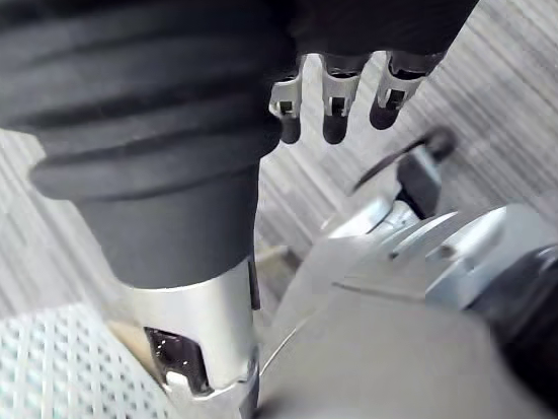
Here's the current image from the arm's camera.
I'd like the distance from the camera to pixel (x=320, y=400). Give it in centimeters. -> Around 12.0 cm.
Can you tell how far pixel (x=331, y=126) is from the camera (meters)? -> Approximately 0.182 m.
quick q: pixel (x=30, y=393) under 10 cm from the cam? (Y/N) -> N
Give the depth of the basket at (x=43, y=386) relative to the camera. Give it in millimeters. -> I'd estimate 178 mm.
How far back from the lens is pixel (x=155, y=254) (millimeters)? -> Somewhere near 63 mm.
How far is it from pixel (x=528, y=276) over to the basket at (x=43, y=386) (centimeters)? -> The distance is about 26.1 cm.
